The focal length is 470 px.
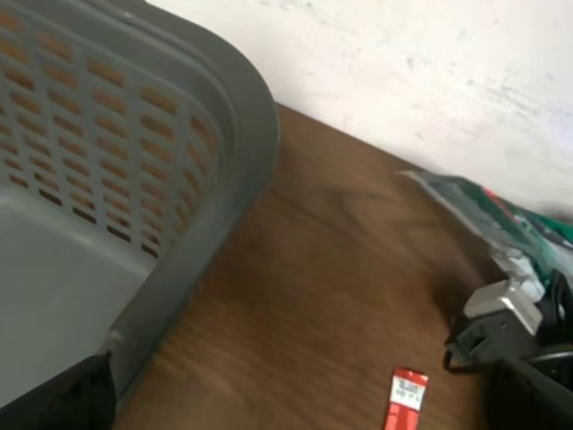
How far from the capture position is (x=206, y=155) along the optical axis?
0.892 ft

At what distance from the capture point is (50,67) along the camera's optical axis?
0.296m

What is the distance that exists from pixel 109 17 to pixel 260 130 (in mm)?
107

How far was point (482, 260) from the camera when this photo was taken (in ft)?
1.810

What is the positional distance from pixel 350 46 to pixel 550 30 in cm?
19.7

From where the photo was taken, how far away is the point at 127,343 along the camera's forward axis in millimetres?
160

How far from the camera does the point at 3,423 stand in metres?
0.065

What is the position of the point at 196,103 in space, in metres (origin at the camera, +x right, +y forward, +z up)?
(-0.050, 0.258, 0.062)

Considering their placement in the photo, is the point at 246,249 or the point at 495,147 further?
the point at 495,147

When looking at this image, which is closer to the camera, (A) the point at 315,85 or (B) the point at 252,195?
(B) the point at 252,195

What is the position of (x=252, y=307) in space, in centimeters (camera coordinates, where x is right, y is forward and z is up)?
(-3.4, 46.4, -9.3)

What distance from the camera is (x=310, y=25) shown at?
50.9cm

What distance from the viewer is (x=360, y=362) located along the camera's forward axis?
0.459 metres

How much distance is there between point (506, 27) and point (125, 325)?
0.433 meters

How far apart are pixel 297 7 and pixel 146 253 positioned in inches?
11.88

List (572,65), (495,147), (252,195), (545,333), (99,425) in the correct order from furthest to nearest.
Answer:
(495,147)
(572,65)
(545,333)
(252,195)
(99,425)

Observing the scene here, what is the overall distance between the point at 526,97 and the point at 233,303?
1.216 feet

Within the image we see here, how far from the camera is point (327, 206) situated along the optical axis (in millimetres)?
543

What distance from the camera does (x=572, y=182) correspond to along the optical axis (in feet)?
1.761

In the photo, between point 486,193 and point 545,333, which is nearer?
point 545,333

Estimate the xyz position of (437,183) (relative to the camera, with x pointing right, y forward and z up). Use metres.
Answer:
(0.134, 0.408, 0.028)

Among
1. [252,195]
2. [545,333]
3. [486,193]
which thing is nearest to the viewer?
[252,195]

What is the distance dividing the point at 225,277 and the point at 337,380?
0.493 feet
